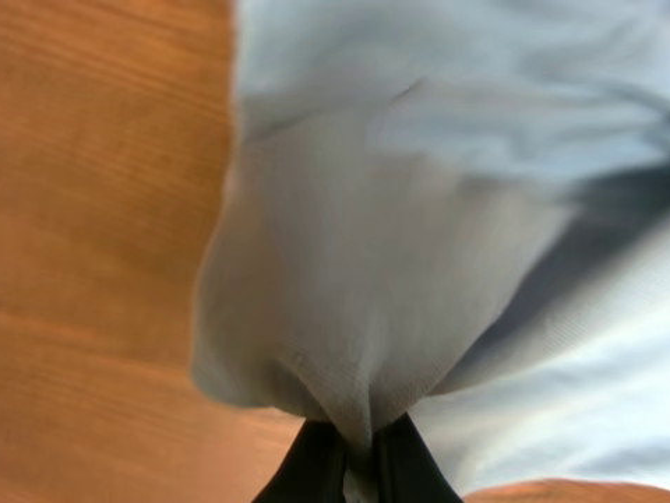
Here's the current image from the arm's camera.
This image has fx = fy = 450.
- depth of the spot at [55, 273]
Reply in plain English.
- Somewhere near 9.0 inches.
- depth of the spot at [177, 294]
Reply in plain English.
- Somewhere near 8.7 inches.
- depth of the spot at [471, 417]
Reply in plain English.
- Somewhere near 8.0 inches.
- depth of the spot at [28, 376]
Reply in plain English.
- Somewhere near 9.9 inches.
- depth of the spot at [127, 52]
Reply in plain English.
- Somewhere near 7.5 inches.
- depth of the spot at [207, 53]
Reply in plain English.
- Somewhere near 7.3 inches.
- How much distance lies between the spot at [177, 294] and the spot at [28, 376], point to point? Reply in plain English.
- Roughly 4.2 inches.
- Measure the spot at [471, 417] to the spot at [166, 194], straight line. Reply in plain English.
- About 6.7 inches.
